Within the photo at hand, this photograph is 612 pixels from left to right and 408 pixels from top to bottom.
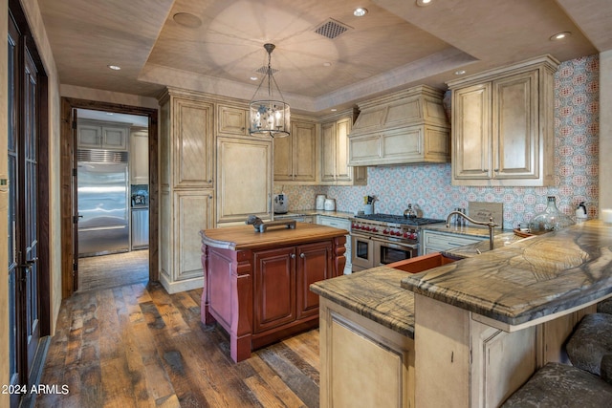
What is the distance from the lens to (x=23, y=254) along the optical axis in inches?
79.0

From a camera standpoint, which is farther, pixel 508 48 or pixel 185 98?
pixel 185 98

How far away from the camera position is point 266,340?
266 cm

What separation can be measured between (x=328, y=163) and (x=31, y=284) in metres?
3.93

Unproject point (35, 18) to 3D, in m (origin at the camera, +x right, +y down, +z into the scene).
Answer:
(-1.69, -1.16, 2.01)

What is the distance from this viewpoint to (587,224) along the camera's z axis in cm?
210

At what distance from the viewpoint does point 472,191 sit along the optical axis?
370 centimetres

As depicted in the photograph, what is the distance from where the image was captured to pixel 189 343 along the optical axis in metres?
2.70

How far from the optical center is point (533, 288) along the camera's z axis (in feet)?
2.65

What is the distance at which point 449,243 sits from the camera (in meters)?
3.35

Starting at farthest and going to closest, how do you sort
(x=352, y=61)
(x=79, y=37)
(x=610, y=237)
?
(x=352, y=61)
(x=79, y=37)
(x=610, y=237)

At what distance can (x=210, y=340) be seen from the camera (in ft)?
9.00

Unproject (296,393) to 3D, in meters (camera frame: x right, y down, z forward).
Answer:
(-0.06, 1.22, 2.06)

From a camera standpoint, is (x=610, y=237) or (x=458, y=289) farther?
(x=610, y=237)

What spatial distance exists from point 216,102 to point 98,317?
276cm

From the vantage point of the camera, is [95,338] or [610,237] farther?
[95,338]

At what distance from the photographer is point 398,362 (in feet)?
3.49

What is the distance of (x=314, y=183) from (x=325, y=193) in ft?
1.63

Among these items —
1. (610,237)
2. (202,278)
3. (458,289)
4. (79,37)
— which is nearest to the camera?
(458,289)

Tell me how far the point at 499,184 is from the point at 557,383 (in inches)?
100

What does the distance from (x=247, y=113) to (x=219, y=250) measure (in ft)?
7.60

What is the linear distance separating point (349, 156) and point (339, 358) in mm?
3644

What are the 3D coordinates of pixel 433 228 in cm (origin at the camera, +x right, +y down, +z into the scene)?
(139, 27, 349)
